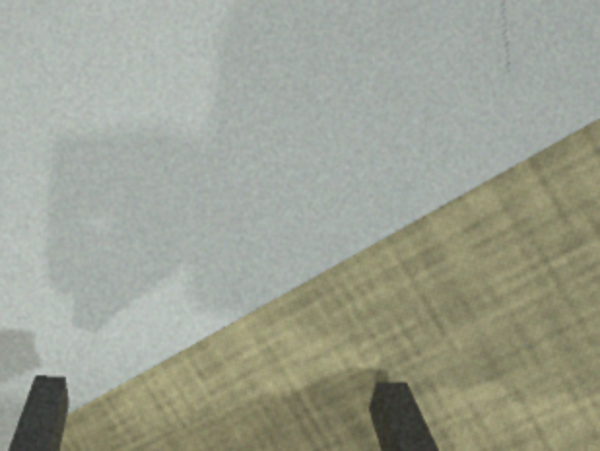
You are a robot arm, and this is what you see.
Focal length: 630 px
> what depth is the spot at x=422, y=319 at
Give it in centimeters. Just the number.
15.5
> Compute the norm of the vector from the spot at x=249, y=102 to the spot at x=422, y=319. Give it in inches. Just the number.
2.6
